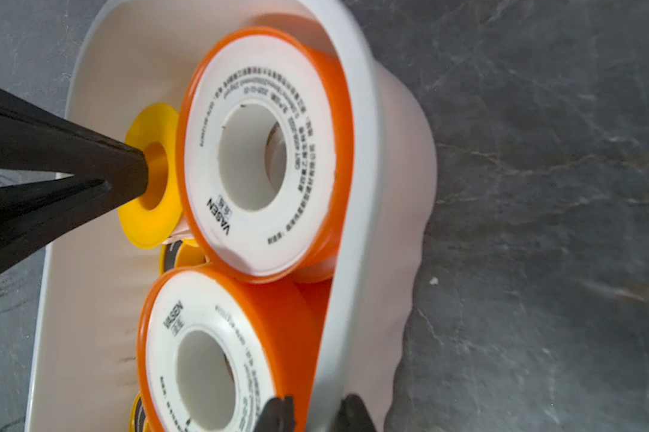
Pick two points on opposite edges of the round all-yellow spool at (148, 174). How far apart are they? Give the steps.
Real span: about 5.6 cm
Edge pixels: (146, 108), (151, 248)
Span in the image = sqrt((151 - 146)^2 + (248 - 108)^2) = 140 px
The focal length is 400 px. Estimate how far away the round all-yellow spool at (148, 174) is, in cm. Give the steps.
Distance = focal length * real span / span in the image = 400 * 5.6 / 140 = 16.0 cm
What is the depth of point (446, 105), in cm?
14.0
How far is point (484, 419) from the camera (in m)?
0.13
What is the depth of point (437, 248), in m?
0.14
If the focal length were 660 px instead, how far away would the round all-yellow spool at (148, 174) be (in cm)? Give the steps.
Distance = focal length * real span / span in the image = 660 * 5.6 / 140 = 26.4 cm
